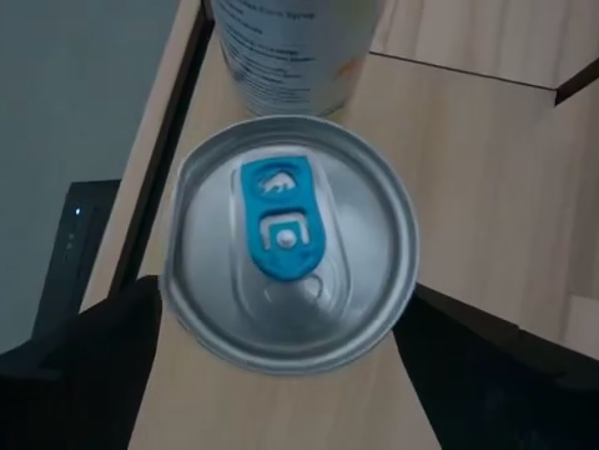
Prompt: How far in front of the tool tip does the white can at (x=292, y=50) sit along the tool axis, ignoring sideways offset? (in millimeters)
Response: 30 mm or so.

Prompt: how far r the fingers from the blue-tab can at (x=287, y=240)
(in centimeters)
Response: Looks like 3.7 cm.

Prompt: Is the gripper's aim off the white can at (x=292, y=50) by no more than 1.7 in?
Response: No.

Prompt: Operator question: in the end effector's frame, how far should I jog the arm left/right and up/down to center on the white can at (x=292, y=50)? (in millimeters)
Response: The gripper should go 2 mm to the right and 64 mm up.

